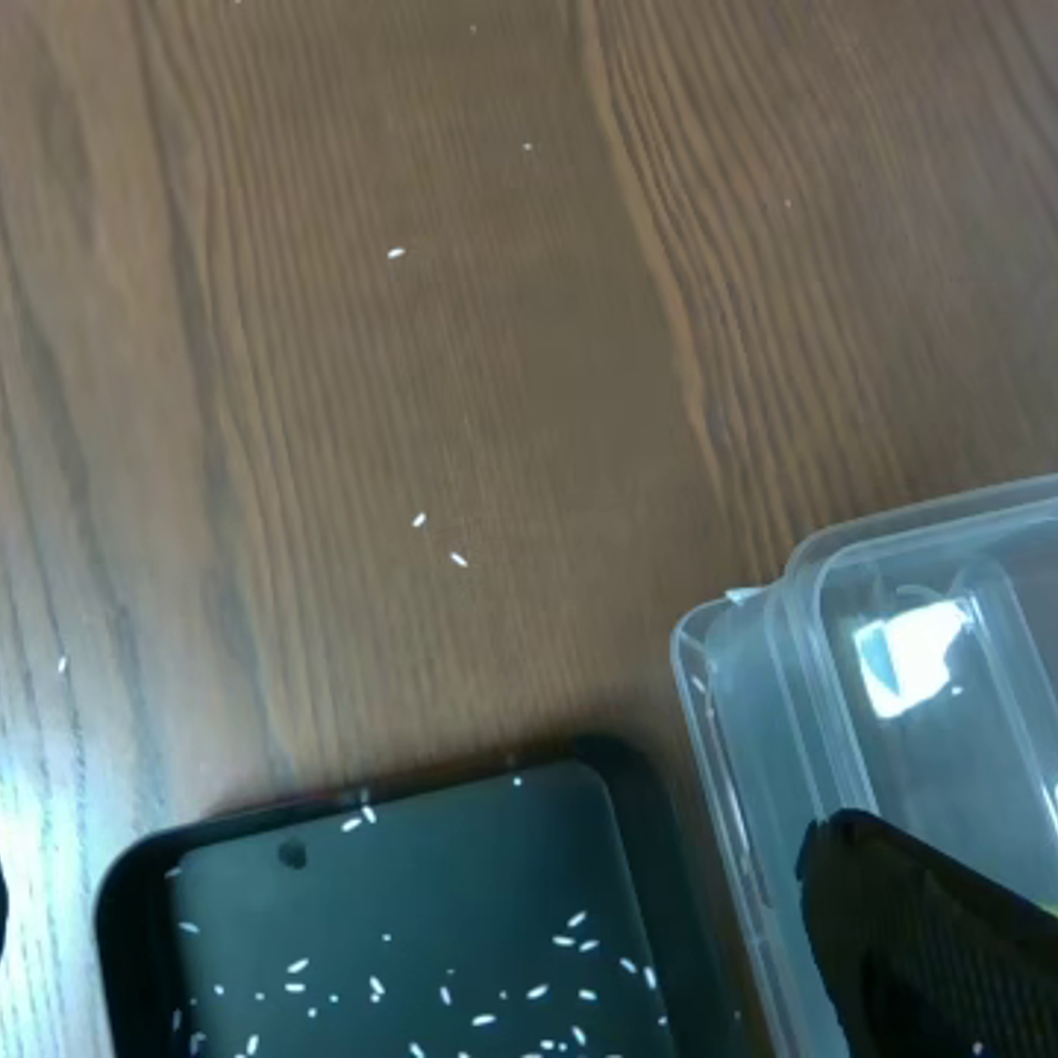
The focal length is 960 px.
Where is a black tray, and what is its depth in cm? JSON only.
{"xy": [398, 891], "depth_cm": 33.1}
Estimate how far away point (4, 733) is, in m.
0.33
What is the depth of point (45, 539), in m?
0.35
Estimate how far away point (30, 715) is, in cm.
33.6
